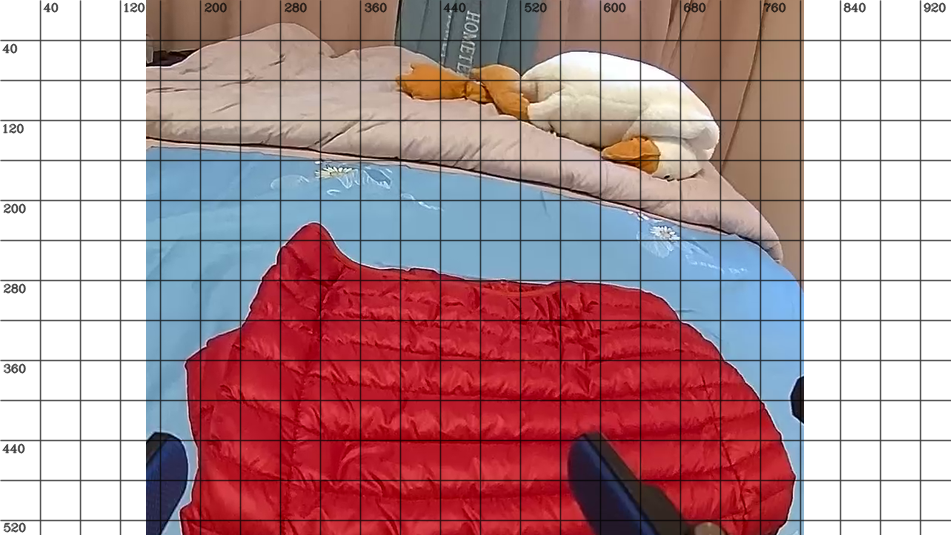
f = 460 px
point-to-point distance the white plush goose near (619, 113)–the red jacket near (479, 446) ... 0.841 metres
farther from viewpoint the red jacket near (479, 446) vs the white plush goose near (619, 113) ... The white plush goose
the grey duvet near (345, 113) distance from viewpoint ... 0.785 metres
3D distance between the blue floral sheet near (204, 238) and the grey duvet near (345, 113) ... 0.415 metres
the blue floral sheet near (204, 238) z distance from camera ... 0.466 metres
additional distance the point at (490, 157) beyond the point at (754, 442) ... 0.517 metres
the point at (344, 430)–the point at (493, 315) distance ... 0.148 metres
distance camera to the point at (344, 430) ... 0.223 metres
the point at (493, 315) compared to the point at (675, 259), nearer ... The point at (493, 315)
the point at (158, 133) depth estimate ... 0.684 metres
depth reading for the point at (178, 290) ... 0.382 metres
